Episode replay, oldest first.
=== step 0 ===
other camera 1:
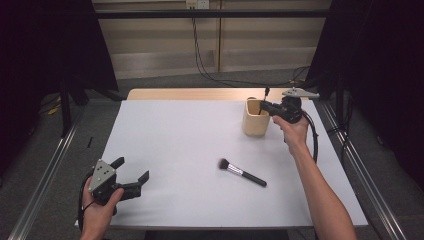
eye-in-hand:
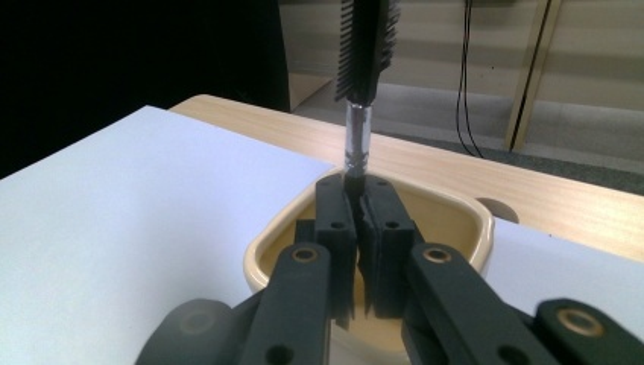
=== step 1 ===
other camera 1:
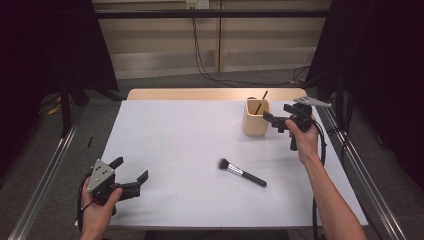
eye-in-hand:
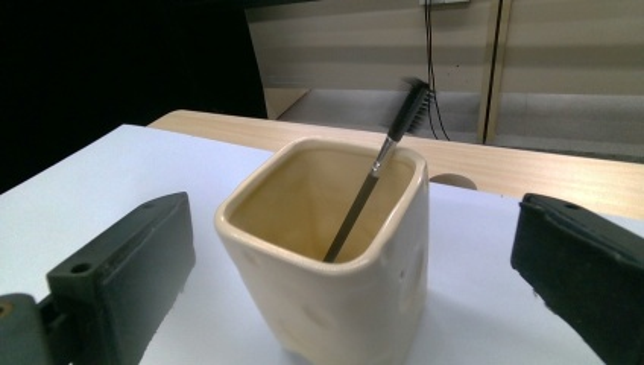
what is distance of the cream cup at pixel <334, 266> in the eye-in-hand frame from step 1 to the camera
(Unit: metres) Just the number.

0.116

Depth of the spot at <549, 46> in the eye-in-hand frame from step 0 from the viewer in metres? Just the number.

1.102

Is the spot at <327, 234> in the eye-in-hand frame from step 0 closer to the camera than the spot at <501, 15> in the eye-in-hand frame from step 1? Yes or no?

Yes.

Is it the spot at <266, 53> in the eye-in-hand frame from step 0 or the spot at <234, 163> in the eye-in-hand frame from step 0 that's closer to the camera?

spot at <234, 163> in the eye-in-hand frame from step 0

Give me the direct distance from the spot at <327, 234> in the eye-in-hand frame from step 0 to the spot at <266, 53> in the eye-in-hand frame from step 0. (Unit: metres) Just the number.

1.292

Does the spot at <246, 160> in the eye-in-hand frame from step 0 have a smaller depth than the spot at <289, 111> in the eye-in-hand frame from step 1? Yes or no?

Yes.

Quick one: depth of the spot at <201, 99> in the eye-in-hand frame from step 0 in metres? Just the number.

0.609

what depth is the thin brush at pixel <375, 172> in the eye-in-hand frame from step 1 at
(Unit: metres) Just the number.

0.169

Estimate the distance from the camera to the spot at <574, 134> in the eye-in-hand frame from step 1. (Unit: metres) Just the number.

1.362

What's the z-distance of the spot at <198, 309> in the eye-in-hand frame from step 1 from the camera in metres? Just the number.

0.245

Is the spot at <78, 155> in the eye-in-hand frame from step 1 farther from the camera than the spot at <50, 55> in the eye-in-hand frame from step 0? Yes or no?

No.

